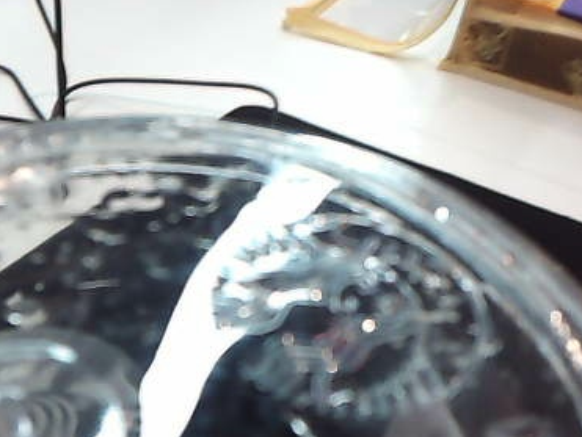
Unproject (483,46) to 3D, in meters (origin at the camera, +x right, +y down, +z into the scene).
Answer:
(0.122, -0.110, 0.479)

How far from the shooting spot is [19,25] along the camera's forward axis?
1.463ft

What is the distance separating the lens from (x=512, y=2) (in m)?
0.46

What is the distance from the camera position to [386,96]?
44.5 centimetres

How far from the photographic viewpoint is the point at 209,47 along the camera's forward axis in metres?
0.47

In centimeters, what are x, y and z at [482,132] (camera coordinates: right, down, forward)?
(10.9, -4.9, 42.4)

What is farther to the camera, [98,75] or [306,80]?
[306,80]

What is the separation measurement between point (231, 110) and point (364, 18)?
19.8 centimetres

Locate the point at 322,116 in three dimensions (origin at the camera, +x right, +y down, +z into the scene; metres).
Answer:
(0.017, -0.057, 0.410)

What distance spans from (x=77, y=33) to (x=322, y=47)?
16.1 centimetres

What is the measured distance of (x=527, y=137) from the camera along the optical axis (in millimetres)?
429

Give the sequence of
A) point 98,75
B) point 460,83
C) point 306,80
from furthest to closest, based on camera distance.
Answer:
point 460,83, point 306,80, point 98,75

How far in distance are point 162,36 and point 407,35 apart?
0.590ft

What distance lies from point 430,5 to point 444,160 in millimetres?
251

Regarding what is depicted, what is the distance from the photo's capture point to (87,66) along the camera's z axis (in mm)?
415

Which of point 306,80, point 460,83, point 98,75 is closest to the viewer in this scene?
point 98,75

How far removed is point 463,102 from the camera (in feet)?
1.49

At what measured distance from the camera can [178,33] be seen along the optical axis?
47.5 cm

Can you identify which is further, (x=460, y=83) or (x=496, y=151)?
(x=460, y=83)

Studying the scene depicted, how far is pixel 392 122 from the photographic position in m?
0.42

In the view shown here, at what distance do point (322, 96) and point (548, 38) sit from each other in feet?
0.48

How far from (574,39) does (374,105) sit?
12.9cm
